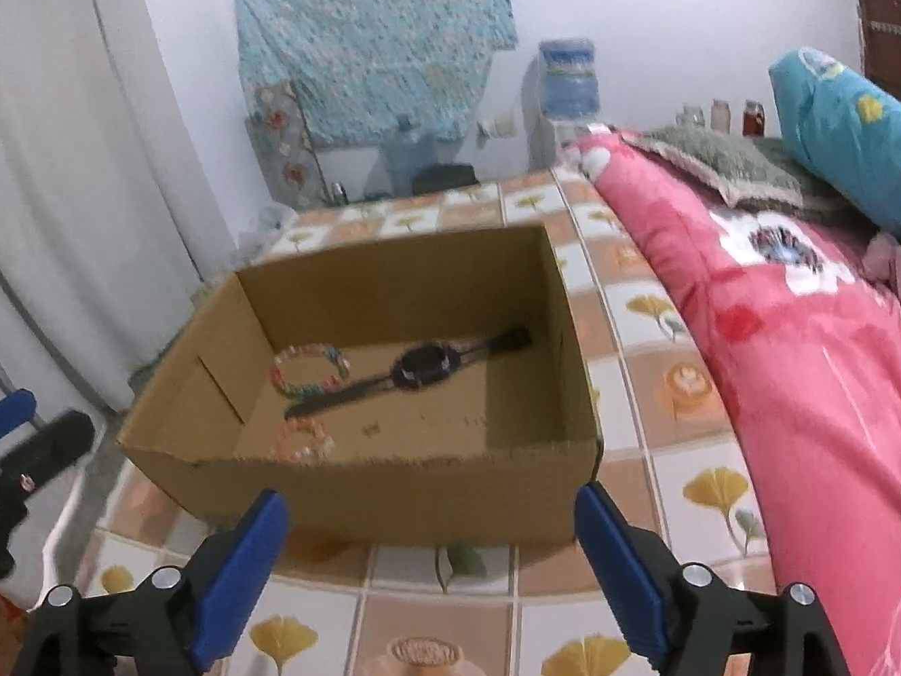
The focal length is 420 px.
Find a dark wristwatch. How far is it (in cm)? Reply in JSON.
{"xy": [426, 365], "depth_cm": 36.3}
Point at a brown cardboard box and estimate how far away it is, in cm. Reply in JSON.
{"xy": [483, 457], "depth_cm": 17.5}
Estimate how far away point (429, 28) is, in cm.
137.9
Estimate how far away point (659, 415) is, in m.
0.28
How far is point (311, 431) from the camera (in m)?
0.35
